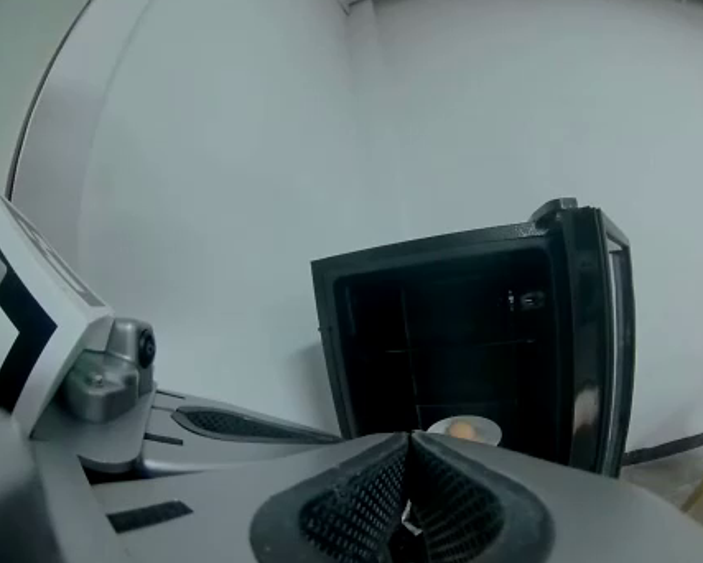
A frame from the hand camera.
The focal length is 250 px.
is the spot at pixel <395, 165> behind the plate at <489, 432> depth-wise
yes

I'd like the distance from the camera to the spot at pixel <257, 336>.
55.9 cm

Please report how much more distance separates the camera from the spot at pixel <316, 112> than from the spot at pixel <445, 351>.
24.9 cm

